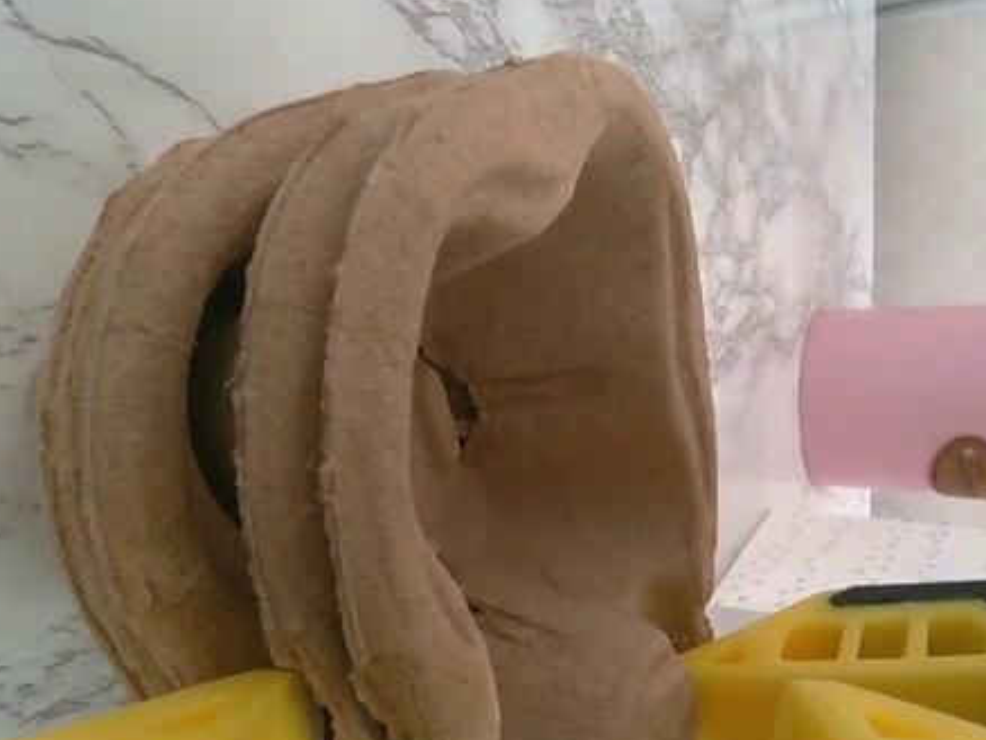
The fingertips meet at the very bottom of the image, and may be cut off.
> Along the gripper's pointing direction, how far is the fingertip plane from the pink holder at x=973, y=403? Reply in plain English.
Along the gripper's pointing direction, the pink holder at x=973, y=403 lies ahead of the fingertips by 33 cm.
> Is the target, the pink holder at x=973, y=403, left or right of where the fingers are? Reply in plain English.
To center on the pink holder at x=973, y=403, the arm must translate right.
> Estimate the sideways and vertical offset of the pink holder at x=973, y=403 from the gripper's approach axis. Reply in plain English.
To line the gripper up with the pink holder at x=973, y=403 in its own frame, it should move 21 cm to the right and 12 cm down.
